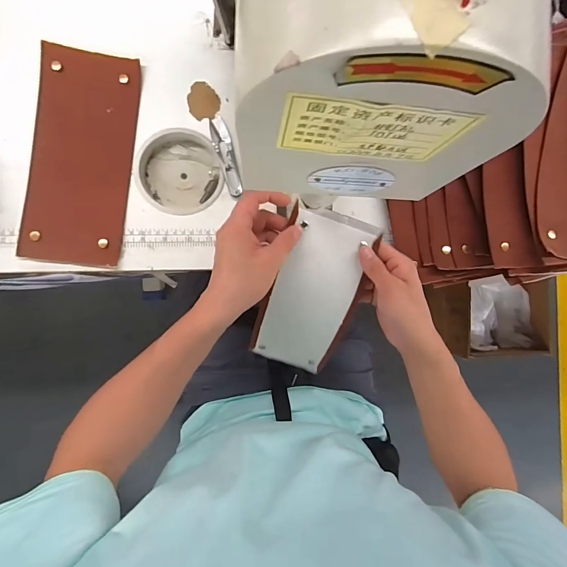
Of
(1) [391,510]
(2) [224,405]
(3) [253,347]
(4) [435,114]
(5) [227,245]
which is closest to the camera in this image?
(4) [435,114]

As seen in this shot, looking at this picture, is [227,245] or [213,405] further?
[213,405]

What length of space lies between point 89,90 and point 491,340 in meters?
1.068

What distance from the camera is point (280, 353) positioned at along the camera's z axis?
0.516 meters

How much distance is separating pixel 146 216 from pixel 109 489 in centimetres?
29.8

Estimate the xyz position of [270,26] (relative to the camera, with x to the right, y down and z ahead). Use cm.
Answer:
(-0.4, -8.7, 12.1)

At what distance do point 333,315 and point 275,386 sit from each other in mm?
189

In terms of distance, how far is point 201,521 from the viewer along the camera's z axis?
26.4 cm

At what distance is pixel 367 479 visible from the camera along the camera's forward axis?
32.8 cm

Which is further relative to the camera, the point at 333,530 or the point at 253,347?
the point at 253,347

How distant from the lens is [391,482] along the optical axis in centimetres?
34.9

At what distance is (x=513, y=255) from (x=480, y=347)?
65.9cm

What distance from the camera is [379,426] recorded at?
583 mm

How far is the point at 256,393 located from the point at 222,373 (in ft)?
0.216

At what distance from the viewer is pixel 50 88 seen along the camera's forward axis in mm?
448

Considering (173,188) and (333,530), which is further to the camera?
(173,188)

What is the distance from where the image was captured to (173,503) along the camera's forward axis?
11.50 inches

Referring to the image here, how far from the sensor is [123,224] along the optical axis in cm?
46.0

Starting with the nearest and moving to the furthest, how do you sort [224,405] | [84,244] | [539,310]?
[84,244]
[224,405]
[539,310]

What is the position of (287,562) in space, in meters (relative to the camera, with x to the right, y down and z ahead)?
(0.004, 0.178, 0.232)

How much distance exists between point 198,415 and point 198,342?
0.280 metres

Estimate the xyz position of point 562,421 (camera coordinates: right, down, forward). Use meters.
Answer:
(0.991, 0.490, 1.183)

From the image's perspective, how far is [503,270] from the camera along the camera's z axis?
42.1 cm
